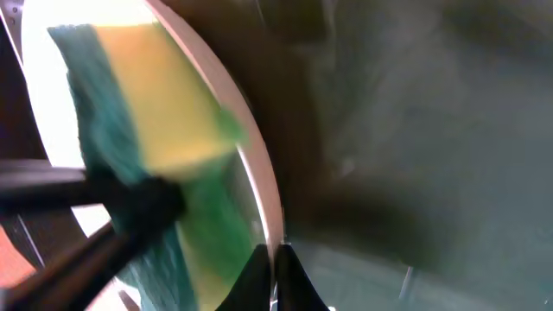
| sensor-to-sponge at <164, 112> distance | 9 cm |
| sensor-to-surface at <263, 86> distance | 10 cm |
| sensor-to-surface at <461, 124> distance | 7 cm |
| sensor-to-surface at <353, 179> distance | 9 cm |
